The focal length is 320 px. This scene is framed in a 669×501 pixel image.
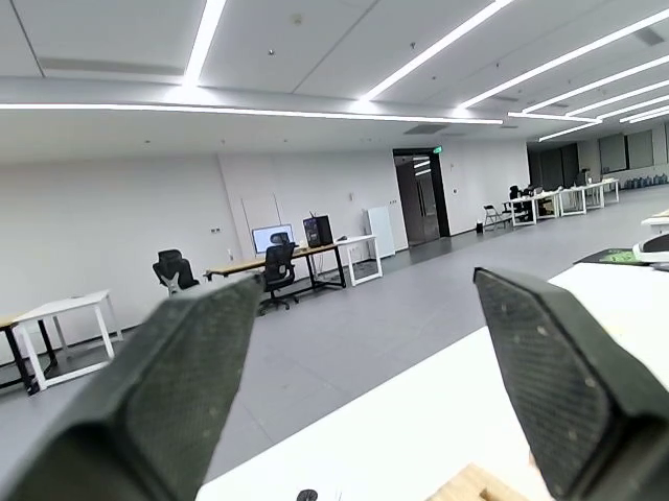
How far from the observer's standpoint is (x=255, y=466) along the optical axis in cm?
41.7

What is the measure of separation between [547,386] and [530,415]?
0.011m

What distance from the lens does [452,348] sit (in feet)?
2.106

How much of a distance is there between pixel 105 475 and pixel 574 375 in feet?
0.264

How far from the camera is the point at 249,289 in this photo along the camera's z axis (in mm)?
87

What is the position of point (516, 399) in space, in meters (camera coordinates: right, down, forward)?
(0.040, 0.032, 0.076)

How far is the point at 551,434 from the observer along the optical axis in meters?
0.063

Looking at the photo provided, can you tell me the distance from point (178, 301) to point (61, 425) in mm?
27

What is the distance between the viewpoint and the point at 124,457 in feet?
0.167

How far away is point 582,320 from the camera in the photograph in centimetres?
6.1

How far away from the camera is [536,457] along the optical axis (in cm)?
6.8

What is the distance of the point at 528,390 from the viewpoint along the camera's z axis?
0.233ft

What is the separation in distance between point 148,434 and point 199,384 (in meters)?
0.013

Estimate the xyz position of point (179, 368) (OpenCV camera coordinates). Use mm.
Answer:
(-32, 20, 60)

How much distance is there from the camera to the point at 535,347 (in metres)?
0.067

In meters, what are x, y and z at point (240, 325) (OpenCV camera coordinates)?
(-0.028, 0.015, 0.082)
